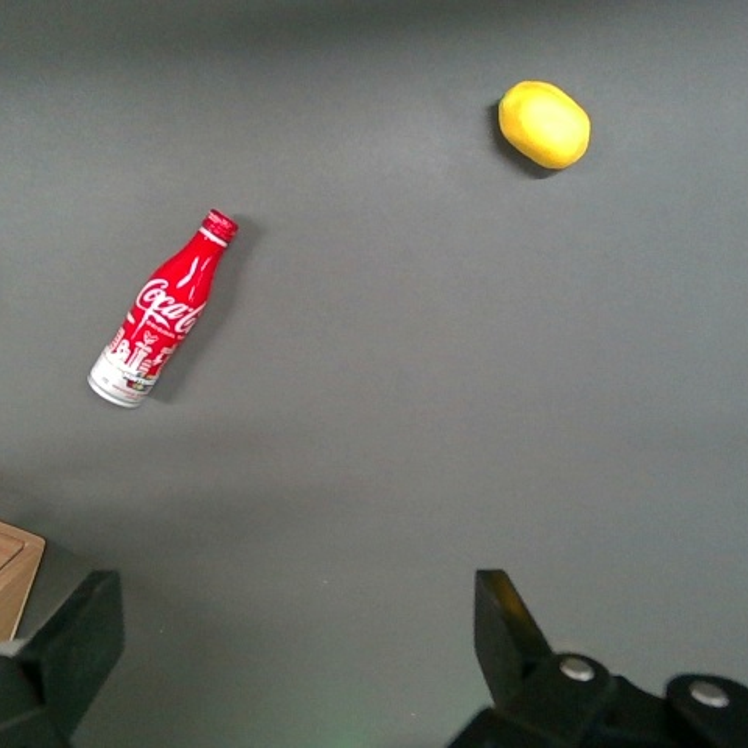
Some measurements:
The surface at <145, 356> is two inches above the tabletop.
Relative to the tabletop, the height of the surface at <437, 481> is zero inches.
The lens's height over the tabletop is twenty-two inches.
